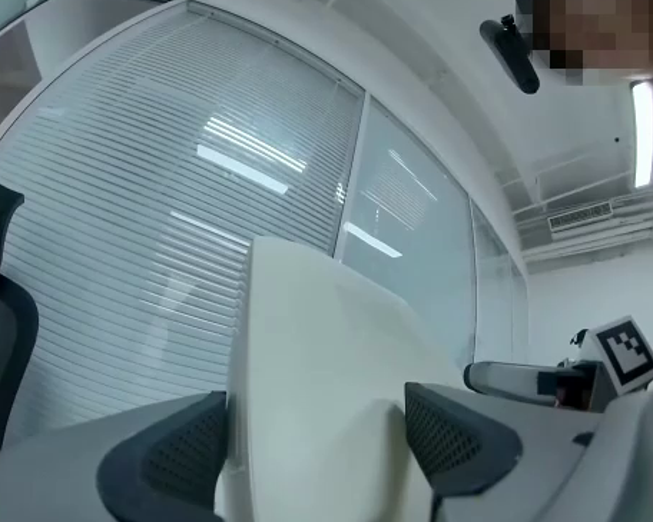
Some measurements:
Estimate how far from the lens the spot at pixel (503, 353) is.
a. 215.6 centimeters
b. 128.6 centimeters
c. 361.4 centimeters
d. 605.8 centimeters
b
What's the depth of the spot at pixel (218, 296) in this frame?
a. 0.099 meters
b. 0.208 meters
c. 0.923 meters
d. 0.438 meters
d
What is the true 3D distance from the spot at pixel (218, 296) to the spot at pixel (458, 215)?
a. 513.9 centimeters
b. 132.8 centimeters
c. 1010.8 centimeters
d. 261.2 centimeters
b
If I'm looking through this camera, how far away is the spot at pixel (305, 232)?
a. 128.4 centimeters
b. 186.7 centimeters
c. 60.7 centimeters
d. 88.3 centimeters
c
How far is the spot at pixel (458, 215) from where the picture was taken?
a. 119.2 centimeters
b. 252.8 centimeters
a
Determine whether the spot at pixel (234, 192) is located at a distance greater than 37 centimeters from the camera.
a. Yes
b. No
a
